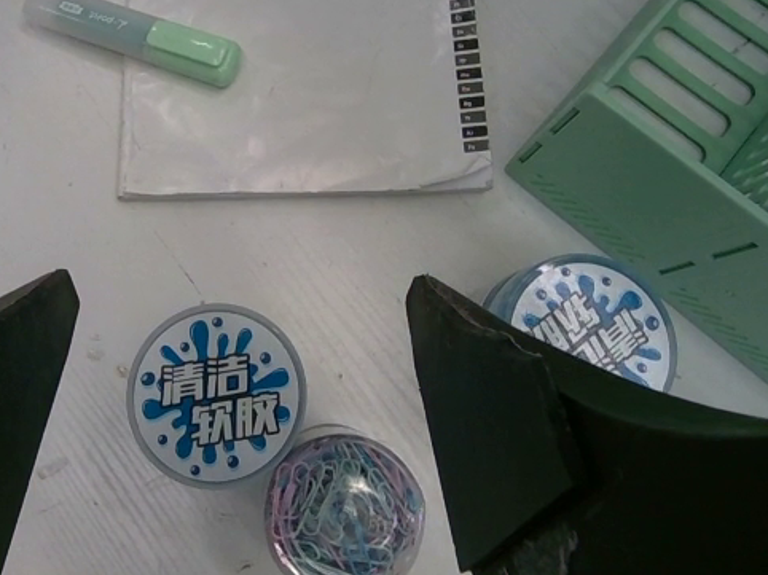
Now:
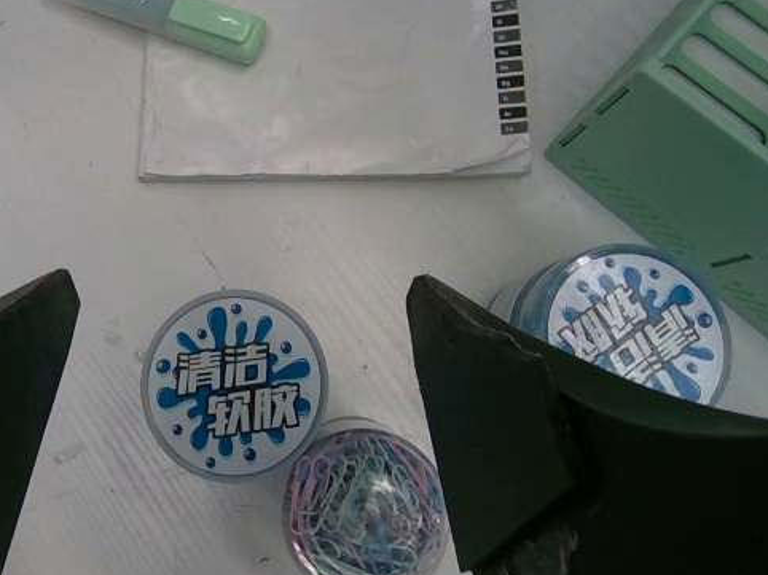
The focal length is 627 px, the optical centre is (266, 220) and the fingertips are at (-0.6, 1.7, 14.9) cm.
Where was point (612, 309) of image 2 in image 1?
[569, 315]
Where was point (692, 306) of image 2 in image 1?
[640, 310]
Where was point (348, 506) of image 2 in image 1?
[327, 509]
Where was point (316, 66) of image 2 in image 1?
[288, 88]
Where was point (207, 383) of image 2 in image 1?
[191, 393]
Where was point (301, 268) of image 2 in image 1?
[278, 282]
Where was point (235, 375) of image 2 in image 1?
[217, 385]
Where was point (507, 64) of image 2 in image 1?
[468, 86]
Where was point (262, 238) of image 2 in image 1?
[239, 253]
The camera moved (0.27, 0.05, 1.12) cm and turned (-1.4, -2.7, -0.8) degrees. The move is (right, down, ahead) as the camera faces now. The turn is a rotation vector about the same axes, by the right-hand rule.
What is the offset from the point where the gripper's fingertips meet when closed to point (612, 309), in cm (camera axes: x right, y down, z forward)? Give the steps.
In image 1: (569, 315)
Lens distortion: small
Corrected for the turn = (569, 315) rotated by (1.4, 2.7, 0.8) degrees = (604, 306)
Disparity in x = 604 - 612 = -8 px, too small to triangulate
Estimated depth ~ 21.0 cm
Right of the camera = (x - centre x) * depth / focal length = (612 - 266) * 21.0 / 627 = 11.6 cm
Down from the camera = (y - centre y) * depth / focal length = (309 - 220) * 21.0 / 627 = 3.0 cm
Offset = (right, down, depth) - fingertips = (11.6, 3.0, 21.0) - (-0.6, 1.7, 14.9) = (12.2, 1.3, 6.1) cm
Is that point where the fingertips would close? no
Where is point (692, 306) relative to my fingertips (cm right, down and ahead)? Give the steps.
In image 1: (640, 310)
Lens distortion: small, but the parallax is too slight for a reliable depth
Estimated depth ~ 20.9 cm
Right of the camera ~ 14.4 cm
Down from the camera ~ 2.9 cm
Offset = (right, down, depth) - fingertips = (14.4, 2.9, 20.9) - (-0.6, 1.7, 14.9) = (15.0, 1.2, 6.0) cm
Is that point where the fingertips would close? no
